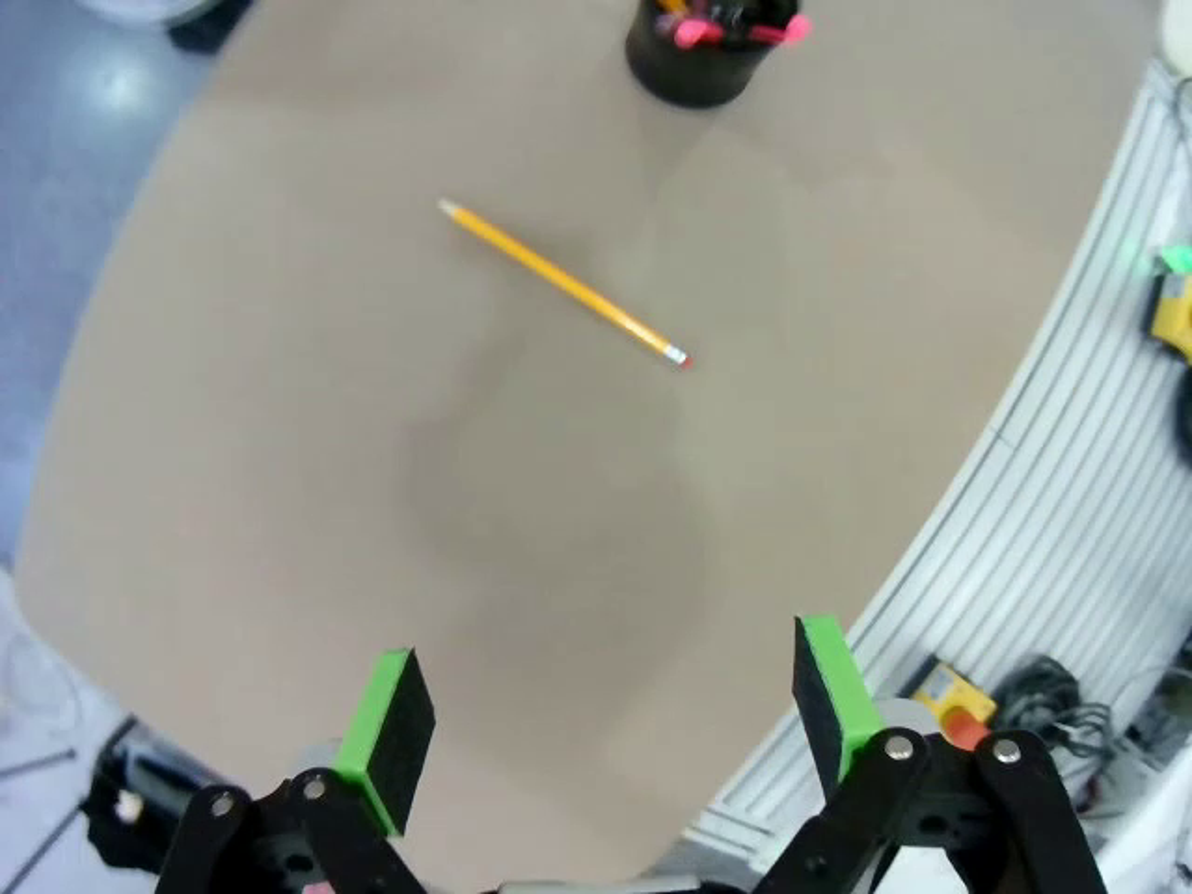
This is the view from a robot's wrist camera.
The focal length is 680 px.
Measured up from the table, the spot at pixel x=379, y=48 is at 0.0 in.
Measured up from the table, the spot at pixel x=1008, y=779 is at 13.9 in.
